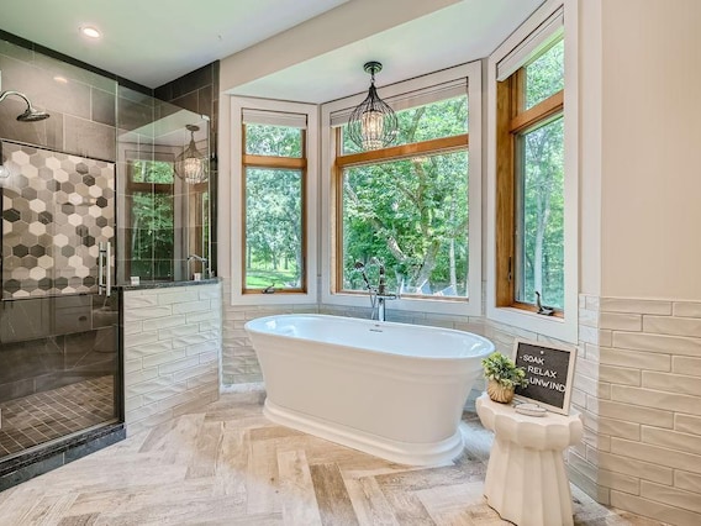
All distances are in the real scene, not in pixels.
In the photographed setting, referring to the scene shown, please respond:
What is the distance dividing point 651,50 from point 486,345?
5.43 feet

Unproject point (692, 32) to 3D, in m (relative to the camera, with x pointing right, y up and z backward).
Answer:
(1.46, 0.99, -1.67)

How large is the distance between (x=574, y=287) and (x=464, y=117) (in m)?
1.64

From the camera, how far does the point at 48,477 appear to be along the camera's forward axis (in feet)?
6.35

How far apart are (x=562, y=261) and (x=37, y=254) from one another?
3645 millimetres

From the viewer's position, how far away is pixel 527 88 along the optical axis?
2.62 metres

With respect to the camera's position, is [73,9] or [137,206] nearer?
[73,9]

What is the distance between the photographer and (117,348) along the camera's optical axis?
245 cm

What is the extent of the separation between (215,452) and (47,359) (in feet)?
5.47

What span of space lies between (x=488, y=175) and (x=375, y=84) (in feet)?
4.11

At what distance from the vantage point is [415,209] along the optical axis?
3241 millimetres

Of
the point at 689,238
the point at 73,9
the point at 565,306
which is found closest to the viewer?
the point at 689,238

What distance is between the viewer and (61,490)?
182cm

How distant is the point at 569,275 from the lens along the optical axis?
202cm

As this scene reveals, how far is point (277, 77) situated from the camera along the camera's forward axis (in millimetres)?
3046

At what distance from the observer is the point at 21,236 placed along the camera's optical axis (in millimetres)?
2606

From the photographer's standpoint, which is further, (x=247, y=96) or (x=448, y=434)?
(x=247, y=96)

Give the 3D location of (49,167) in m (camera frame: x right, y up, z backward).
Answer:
(-2.31, 0.74, -2.76)

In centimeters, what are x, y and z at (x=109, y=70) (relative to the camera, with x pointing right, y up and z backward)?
(-226, 179, -338)

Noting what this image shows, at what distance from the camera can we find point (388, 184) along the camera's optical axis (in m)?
3.35

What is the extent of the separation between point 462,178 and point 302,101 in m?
1.64

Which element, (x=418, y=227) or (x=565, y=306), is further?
(x=418, y=227)

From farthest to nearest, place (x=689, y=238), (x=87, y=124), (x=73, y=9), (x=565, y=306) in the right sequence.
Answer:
(x=87, y=124) > (x=73, y=9) > (x=565, y=306) > (x=689, y=238)
